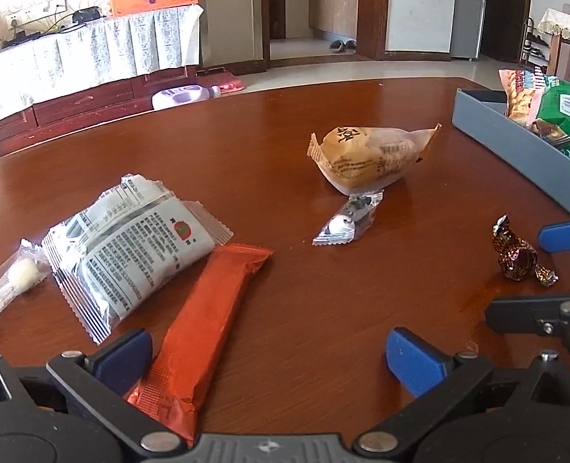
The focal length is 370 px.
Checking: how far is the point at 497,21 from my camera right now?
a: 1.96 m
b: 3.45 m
b
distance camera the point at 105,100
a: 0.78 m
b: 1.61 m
b
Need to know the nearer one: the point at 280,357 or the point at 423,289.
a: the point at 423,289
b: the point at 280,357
b
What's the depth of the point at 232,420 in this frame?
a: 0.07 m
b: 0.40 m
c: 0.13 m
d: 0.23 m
c
